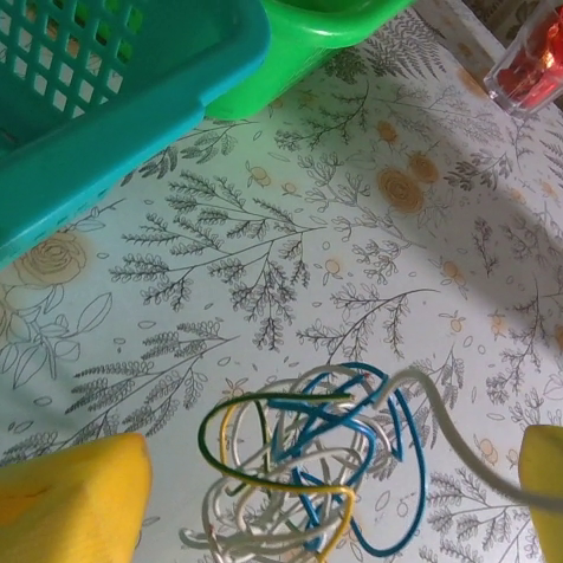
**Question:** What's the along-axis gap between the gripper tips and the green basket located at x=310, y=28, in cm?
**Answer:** 14.4cm

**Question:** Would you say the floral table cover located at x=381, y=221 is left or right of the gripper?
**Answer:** right

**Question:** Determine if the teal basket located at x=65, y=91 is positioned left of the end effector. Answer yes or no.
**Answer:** yes

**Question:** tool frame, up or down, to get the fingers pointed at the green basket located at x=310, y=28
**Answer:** up

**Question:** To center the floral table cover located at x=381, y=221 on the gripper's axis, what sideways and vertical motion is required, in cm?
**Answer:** right by 3.4cm, then down by 2.2cm

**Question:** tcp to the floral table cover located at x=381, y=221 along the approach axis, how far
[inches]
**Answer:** 8.6in

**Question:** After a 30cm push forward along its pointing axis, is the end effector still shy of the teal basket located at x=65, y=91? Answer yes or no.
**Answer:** no

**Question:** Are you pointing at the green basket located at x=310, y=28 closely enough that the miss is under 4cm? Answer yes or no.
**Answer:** no

